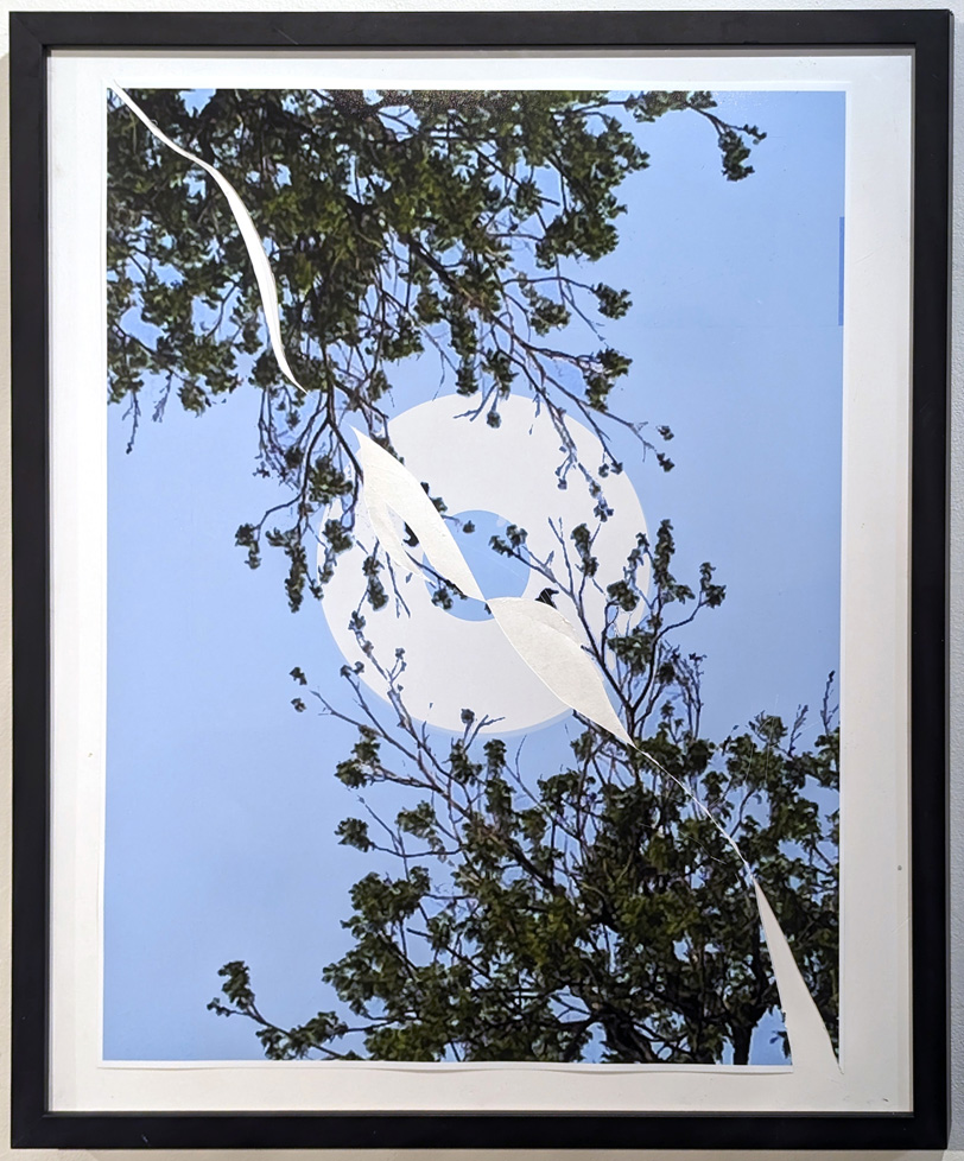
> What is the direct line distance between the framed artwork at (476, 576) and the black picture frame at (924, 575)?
8.4 in
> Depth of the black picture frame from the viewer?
23.8 in
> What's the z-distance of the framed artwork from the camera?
23.9 in
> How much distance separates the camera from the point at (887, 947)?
23.8 in
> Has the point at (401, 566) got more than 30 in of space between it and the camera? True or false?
false
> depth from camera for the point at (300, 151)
23.8 in
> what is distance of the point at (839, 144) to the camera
23.9 in
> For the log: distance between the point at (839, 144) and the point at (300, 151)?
10.1 in
